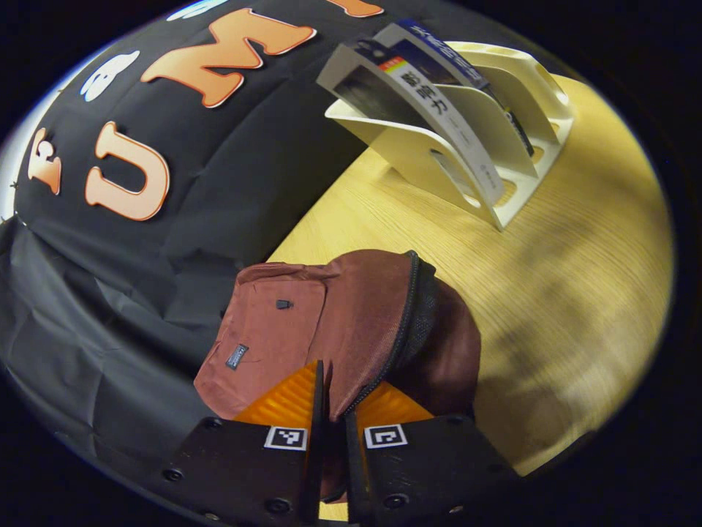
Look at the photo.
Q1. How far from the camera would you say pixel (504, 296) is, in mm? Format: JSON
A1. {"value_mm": 188}

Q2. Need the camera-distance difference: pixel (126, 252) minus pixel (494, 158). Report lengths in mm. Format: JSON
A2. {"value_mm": 278}

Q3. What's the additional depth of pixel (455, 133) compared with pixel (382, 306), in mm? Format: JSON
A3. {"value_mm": 32}

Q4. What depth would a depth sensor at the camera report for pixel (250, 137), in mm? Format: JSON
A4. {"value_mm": 458}

